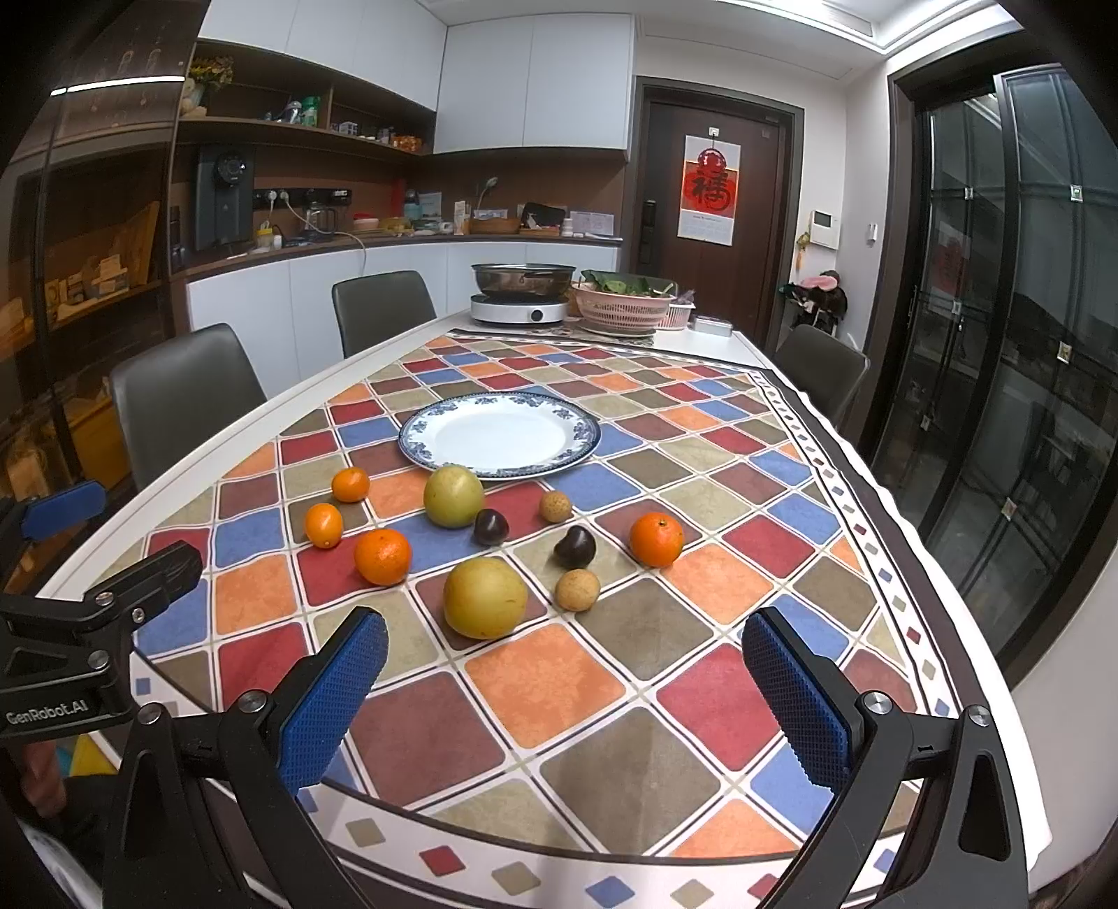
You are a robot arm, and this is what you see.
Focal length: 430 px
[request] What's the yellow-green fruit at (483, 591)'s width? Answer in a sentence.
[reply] A gripper closing on the yellow-green fruit at (483, 591) needs an opening of about 1.8 inches.
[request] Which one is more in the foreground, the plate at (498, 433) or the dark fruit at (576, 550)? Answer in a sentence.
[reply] Of the plate at (498, 433) and the dark fruit at (576, 550), the lower depth value goes to the dark fruit.
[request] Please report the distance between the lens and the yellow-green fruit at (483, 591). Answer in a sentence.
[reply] The yellow-green fruit at (483, 591) appears at a camera distance of 8.8 inches.
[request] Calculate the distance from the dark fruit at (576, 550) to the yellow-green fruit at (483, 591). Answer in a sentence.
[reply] From the dark fruit at (576, 550) to the yellow-green fruit at (483, 591) it is 3.4 inches.
